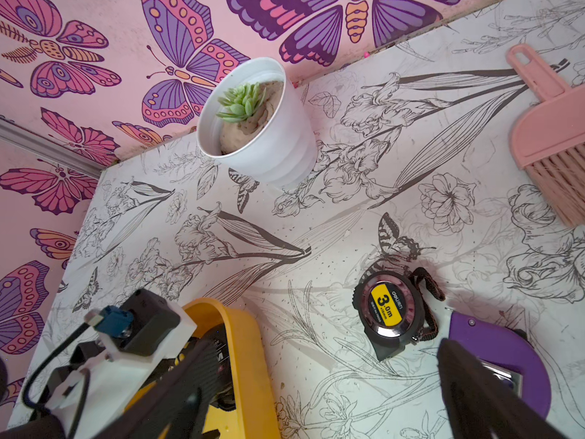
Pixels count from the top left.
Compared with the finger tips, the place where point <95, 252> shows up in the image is higher.
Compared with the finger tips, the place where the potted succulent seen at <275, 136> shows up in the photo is higher.
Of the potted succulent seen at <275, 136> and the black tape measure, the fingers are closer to the black tape measure.
